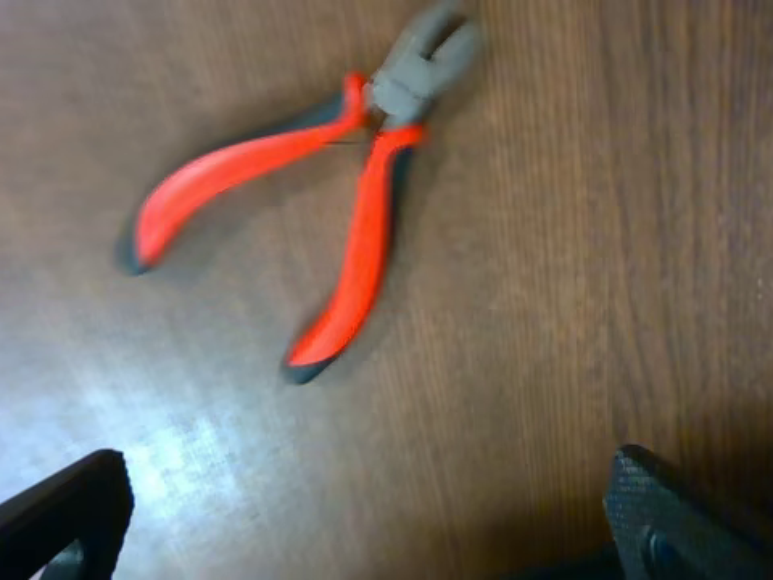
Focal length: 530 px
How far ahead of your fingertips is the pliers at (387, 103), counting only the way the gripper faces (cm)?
6.4
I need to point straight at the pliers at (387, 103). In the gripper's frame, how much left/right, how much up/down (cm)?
0.5 right, 5.7 up
